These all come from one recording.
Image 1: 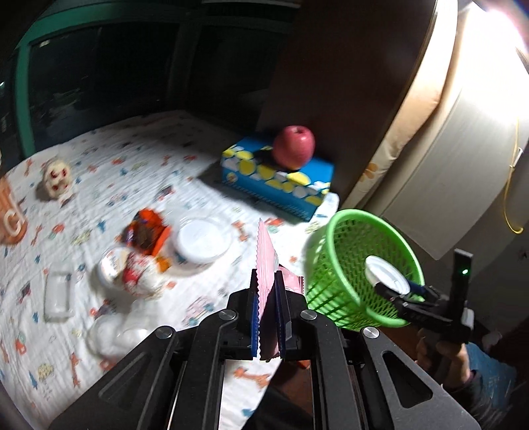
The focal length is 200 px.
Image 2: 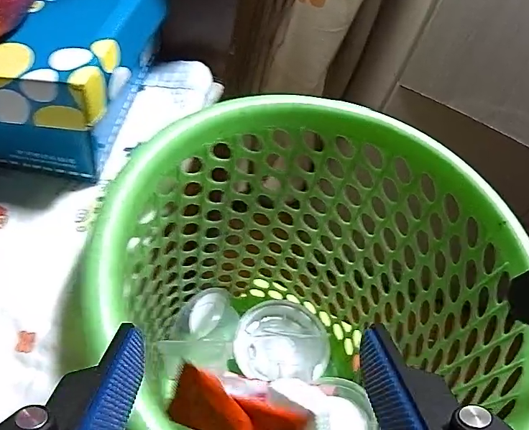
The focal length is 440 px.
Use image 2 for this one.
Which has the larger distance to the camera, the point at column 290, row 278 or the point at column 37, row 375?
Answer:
The point at column 290, row 278.
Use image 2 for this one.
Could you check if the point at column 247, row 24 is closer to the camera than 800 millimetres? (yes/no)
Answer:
Yes.
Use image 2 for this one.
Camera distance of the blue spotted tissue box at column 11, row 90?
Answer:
204 millimetres.
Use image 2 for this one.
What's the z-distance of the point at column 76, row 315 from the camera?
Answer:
214 millimetres.
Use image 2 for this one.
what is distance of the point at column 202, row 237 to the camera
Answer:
328 millimetres.
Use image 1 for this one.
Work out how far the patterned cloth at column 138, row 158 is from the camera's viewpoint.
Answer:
441 millimetres.
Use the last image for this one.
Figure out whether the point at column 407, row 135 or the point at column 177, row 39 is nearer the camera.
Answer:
The point at column 407, row 135.
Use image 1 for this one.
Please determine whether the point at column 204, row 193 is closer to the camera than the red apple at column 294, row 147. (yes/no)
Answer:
No.
